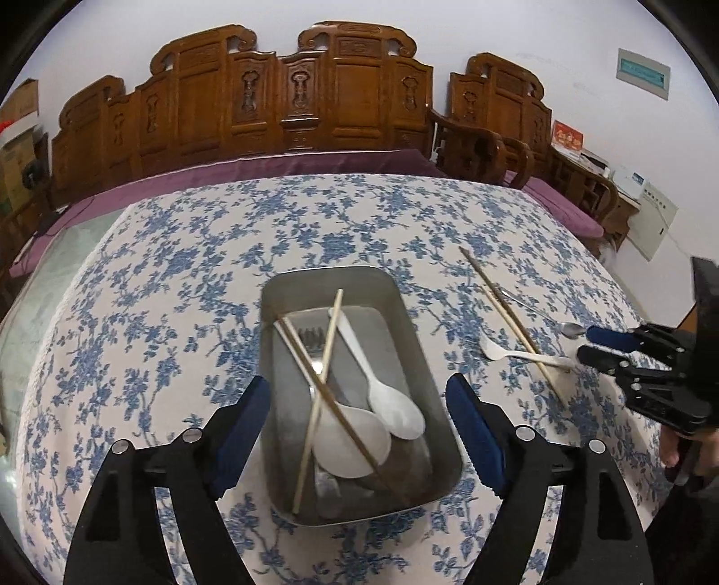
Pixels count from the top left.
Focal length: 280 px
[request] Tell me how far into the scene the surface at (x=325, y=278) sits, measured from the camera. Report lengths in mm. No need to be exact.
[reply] Approx. 264 millimeters
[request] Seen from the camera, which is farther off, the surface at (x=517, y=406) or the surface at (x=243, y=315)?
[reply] The surface at (x=243, y=315)
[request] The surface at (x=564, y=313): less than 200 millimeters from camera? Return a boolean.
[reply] False
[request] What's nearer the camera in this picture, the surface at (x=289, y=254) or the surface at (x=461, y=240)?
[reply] The surface at (x=289, y=254)
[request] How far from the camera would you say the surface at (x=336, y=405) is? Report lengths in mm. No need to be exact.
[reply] Approx. 194 millimeters
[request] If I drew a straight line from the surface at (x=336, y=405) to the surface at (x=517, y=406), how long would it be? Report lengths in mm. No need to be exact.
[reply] Approx. 178 millimeters
